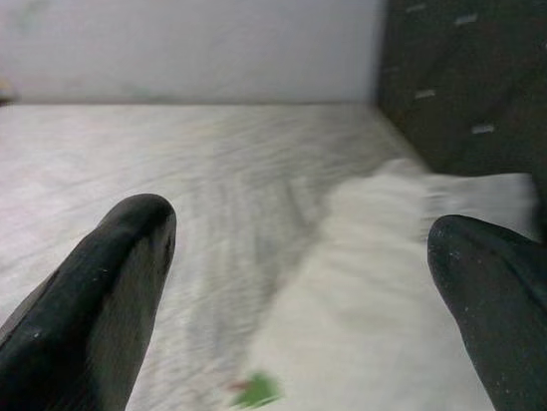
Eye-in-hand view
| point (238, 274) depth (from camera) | 66.2 centimetres |
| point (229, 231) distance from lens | 76.3 centimetres |
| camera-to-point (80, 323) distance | 6.0 centimetres |
